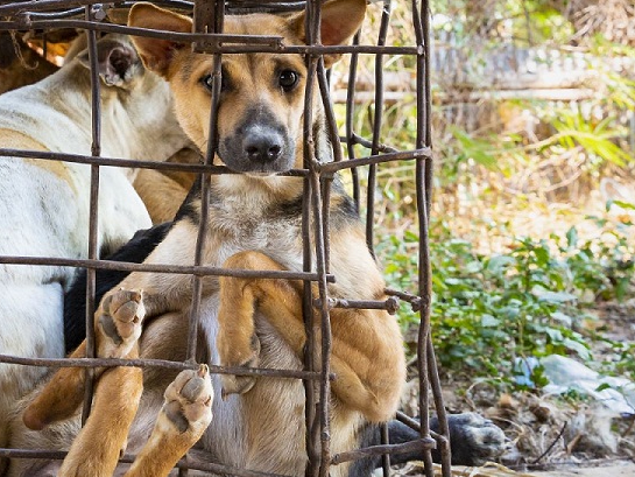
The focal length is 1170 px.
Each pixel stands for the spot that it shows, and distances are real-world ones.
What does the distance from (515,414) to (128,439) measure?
2239 millimetres

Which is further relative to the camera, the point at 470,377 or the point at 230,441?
the point at 470,377

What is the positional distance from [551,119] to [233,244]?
6.42 m

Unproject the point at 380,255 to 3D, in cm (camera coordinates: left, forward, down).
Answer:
(-36, 661, 10)

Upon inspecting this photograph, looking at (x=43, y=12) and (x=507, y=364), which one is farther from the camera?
(x=507, y=364)

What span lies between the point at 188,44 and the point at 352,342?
99cm

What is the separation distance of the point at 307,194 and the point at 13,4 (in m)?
0.79

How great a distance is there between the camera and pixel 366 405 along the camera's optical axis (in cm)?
300

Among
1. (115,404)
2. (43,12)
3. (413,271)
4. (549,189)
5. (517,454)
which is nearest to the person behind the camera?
(115,404)

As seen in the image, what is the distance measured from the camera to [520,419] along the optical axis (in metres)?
4.80

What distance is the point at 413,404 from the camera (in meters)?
5.32

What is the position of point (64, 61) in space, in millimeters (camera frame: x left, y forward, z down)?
(947, 4503, -667)

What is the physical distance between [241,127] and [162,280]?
49 centimetres

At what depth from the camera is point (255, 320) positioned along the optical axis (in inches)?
120

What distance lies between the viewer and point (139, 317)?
2.71m

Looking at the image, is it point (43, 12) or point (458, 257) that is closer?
point (43, 12)

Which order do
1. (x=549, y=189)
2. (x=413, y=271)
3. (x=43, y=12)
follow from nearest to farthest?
(x=43, y=12) < (x=413, y=271) < (x=549, y=189)

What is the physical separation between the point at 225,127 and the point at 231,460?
0.86 meters

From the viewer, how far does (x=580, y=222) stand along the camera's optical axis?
9280mm

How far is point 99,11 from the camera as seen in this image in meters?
3.40

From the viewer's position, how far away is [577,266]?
693cm

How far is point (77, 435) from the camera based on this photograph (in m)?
2.81

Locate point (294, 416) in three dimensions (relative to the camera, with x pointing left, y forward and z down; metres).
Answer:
(0.06, 3.09, 0.47)
